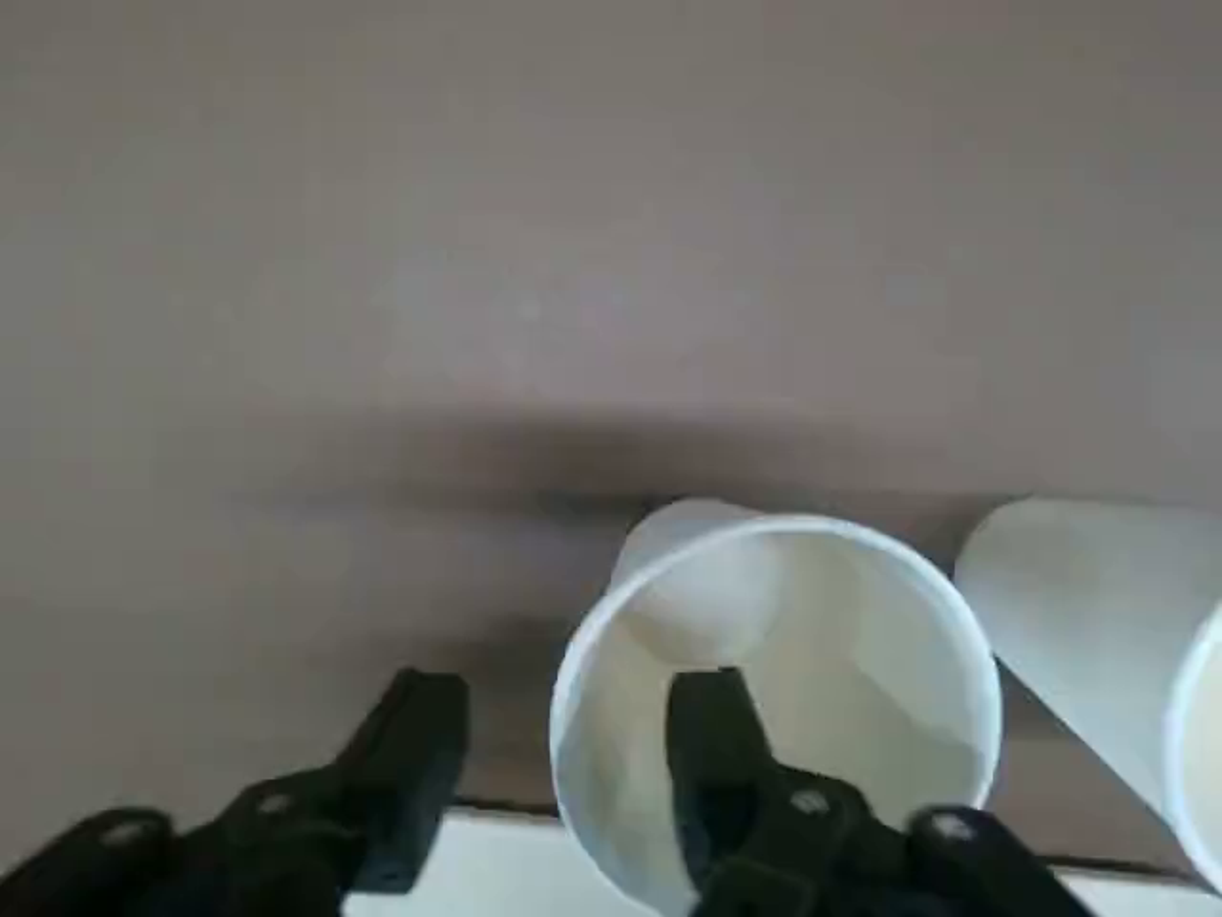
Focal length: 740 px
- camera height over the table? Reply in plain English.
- The camera is at 9.1 in.
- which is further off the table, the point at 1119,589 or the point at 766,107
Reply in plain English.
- The point at 1119,589 is higher.
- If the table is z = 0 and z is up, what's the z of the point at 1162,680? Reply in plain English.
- It's 4.2 in up.
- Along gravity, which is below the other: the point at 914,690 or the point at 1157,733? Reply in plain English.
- It's the point at 914,690.
